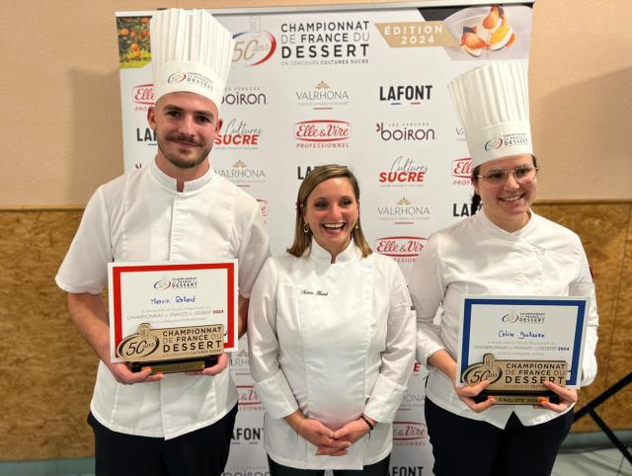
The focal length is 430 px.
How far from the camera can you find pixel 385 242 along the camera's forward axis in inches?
99.7

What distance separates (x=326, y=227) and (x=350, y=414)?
68 centimetres

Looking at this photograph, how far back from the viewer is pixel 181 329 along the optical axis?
4.58 feet

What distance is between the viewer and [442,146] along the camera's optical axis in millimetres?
2420

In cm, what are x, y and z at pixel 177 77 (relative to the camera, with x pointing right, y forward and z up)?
(-47, 147, 54)

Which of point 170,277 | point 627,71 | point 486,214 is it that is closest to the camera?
point 170,277

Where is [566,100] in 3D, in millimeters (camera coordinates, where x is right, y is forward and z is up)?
(1563, 2715, 860)

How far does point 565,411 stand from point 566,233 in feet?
2.08

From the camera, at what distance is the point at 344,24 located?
230cm

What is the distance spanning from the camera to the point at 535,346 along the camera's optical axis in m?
1.41

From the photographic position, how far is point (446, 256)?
5.30 ft

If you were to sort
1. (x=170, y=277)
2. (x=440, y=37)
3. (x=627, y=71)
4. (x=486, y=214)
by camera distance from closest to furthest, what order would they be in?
(x=170, y=277) < (x=486, y=214) < (x=440, y=37) < (x=627, y=71)

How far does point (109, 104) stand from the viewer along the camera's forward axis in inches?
102

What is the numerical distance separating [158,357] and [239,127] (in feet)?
4.69

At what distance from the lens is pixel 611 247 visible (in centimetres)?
284

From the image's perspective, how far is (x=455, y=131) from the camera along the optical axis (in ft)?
7.90

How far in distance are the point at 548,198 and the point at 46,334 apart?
10.8ft

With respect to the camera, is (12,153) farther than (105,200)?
Yes

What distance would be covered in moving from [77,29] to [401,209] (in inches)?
84.1

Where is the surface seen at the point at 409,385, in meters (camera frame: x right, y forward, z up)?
(0.56, 2.61, -0.89)

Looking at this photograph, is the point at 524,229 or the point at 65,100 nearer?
the point at 524,229

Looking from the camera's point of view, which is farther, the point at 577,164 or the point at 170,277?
the point at 577,164

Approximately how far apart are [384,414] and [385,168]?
1.36 m
